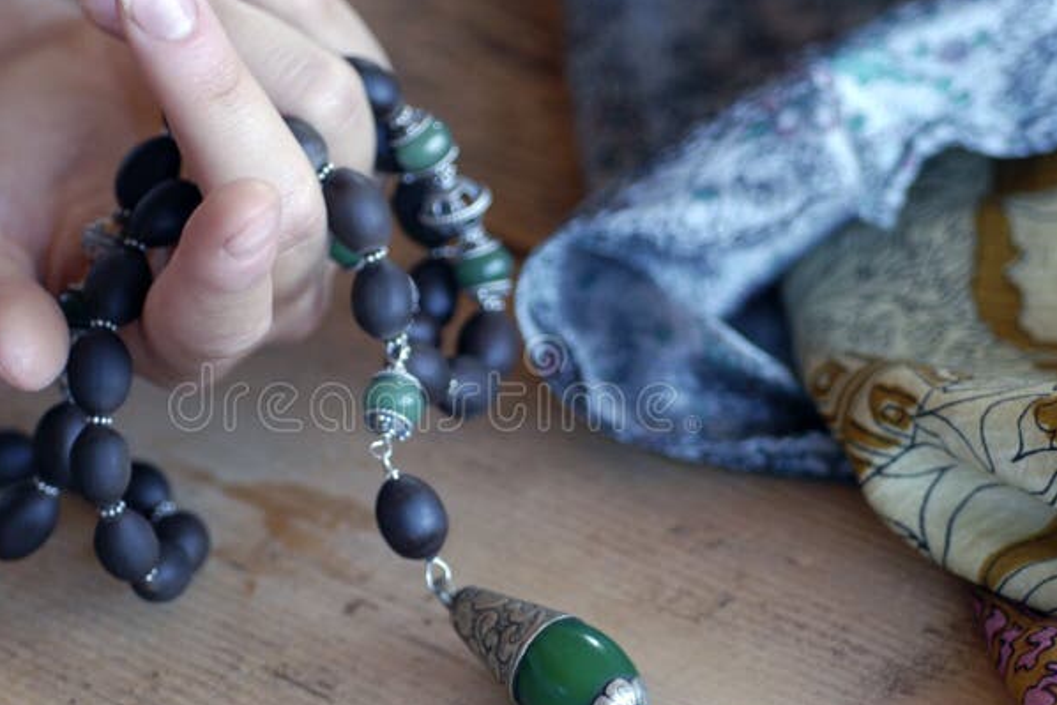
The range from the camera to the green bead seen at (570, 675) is 43 cm.
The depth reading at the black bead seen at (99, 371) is 45 cm.
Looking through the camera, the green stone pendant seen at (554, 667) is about 43 cm away.
